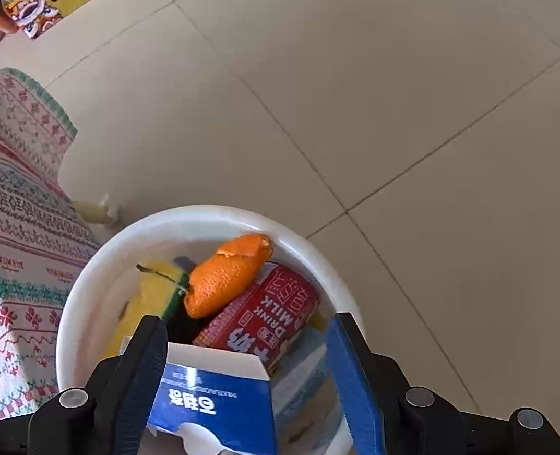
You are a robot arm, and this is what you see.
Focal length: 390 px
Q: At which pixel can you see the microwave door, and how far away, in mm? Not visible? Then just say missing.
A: missing
Q: At which pixel can you see the white trash bin, and how far away, in mm? Not visible? Then just say missing.
A: (206, 217), 224 mm
Q: At which pixel can you see an orange peel, and how far away, in mm? Not visible? Then just say missing.
A: (226, 277), 218 mm
Q: The blue biscuit box @ (216, 410) from pixel (176, 64), distance? Not visible? Then just say missing.
A: 649 mm
